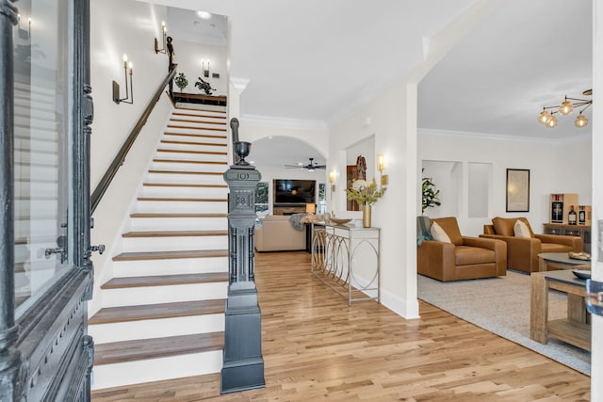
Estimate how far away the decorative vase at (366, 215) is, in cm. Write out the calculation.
Edge pixels: (366, 202), (366, 228)
Actual size ≈ 31.9 cm
Size in pixels = 228 − 202 = 26 px
Focal length ≈ 290 px
Depth = focal length × actual size / size in pixels = 290 × 31.9 / 26 = 355.8 cm
